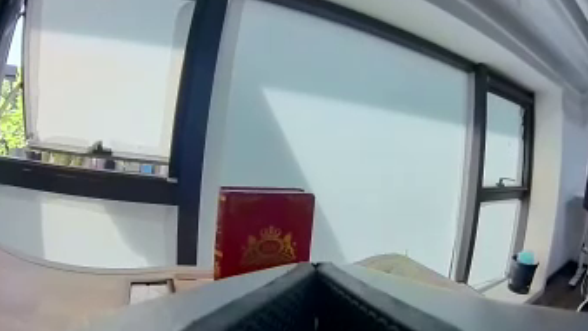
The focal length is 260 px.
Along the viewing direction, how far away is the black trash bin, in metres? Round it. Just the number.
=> 1.60
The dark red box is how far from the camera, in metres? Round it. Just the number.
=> 0.43
